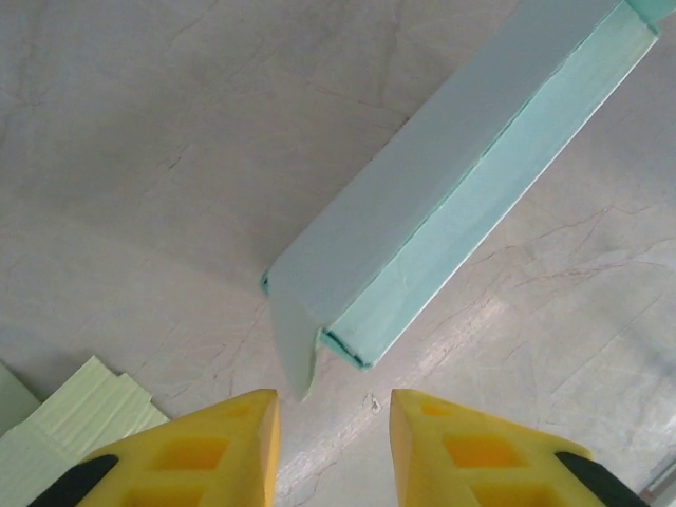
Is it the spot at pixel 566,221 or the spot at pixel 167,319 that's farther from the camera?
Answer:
the spot at pixel 566,221
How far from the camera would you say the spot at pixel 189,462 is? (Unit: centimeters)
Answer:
about 7.2 centimeters
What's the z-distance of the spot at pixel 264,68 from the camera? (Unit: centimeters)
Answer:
about 21.4 centimeters
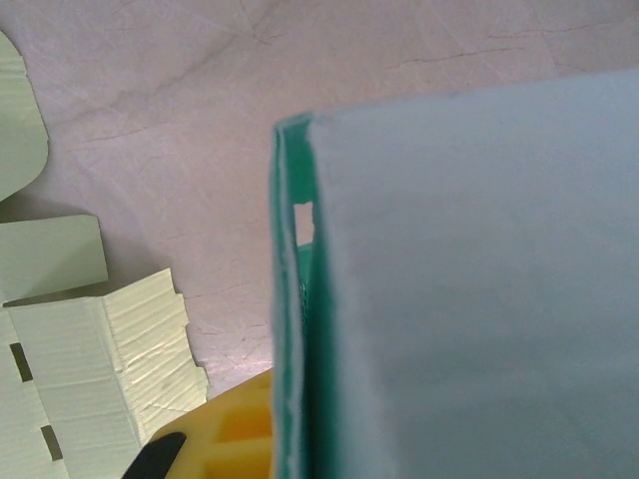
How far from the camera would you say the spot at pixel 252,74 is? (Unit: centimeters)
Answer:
about 19.2 centimeters
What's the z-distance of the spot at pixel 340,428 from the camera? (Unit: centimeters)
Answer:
about 6.4 centimeters
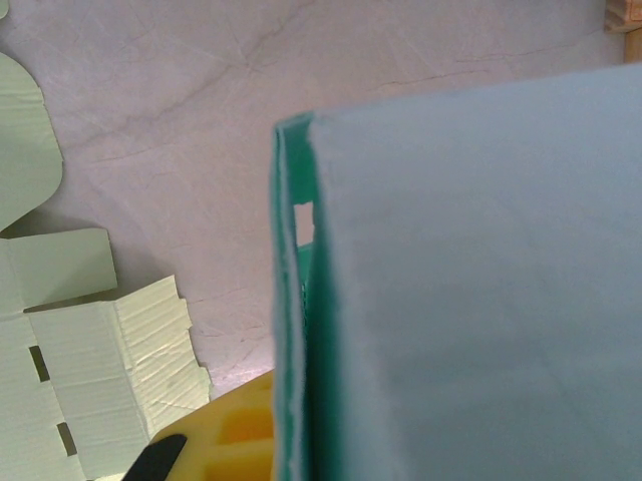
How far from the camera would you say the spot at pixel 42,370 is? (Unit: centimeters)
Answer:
about 20.2 centimeters
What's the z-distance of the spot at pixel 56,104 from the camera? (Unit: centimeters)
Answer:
about 20.6 centimeters
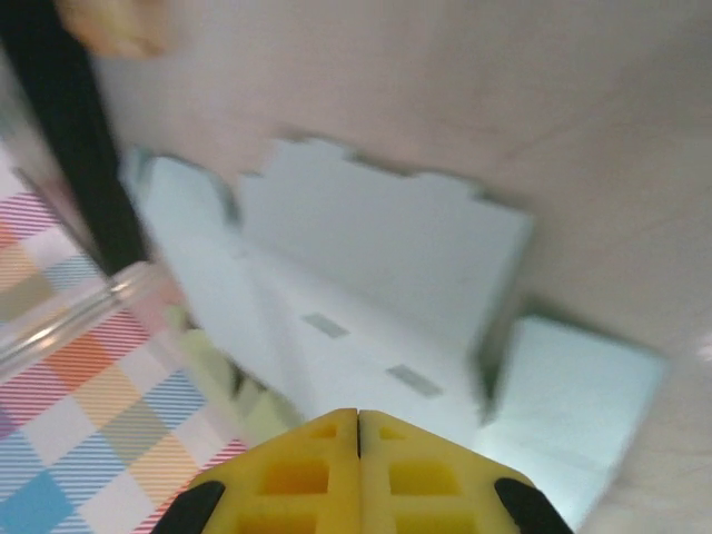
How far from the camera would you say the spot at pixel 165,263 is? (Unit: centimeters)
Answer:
about 40.5 centimeters
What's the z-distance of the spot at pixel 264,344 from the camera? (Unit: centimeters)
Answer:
about 32.0 centimeters
